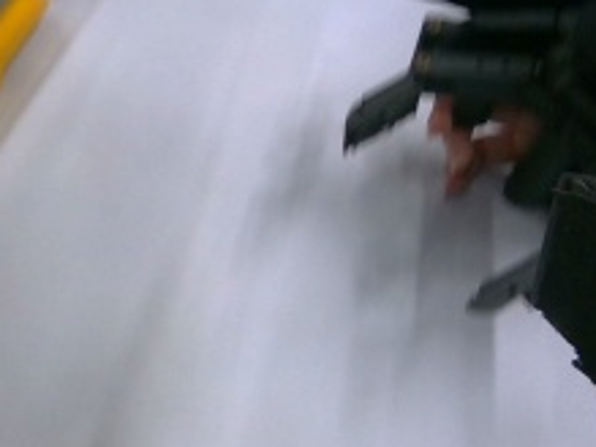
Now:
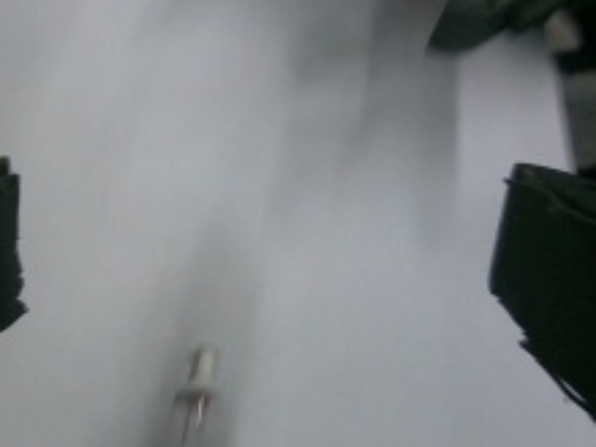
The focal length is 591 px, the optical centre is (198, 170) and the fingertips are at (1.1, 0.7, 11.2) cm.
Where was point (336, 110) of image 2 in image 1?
[392, 318]
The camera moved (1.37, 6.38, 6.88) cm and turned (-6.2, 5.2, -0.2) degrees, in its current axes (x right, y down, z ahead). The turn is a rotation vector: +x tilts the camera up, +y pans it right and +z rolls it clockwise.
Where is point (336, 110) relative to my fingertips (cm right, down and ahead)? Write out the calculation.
Match in image 1: (392, 318)
Lens distortion: small
Corrected for the turn = (392, 318) rotated by (6.2, -5.2, 0.2) degrees = (330, 249)
Disparity in y = 249 - 110 = 139 px
Pixels from centre = 249 - 170 = 79 px
Depth = (focal length × move down - pixels from centre × move ahead) / disparity = (591 × 6.38 - 79 × 6.88) / 139 = (3770.58 - 543.52) / 139 = 3227.06 / 139 = 23.2 cm
Right of the camera = (x - centre x) × depth / focal length = (336 - 198) × 23.2 / 591 = 5.4 cm
Down from the camera = (y - centre y) × depth / focal length = (110 - 170) × 23.2 / 591 = -2.4 cm
From the fingertips = (right, down, depth) - fingertips = (5.4, -2.4, 23.2) - (1.1, 0.7, 11.2) = (4.3, -3.1, 12.0) cm
Between the fingers? no
